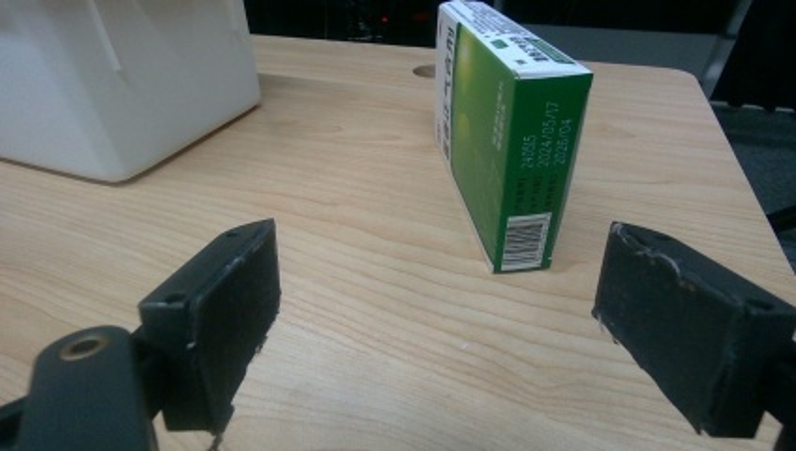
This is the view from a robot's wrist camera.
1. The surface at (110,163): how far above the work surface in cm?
2cm.
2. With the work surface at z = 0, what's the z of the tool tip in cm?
6cm.
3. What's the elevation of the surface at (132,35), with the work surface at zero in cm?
8cm.
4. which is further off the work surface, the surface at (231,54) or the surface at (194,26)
The surface at (194,26).
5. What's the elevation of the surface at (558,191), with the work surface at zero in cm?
4cm.
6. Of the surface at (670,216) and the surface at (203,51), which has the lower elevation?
The surface at (670,216).
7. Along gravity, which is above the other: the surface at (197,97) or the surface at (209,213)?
The surface at (197,97).
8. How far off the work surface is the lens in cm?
14cm.
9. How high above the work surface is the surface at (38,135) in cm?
3cm.
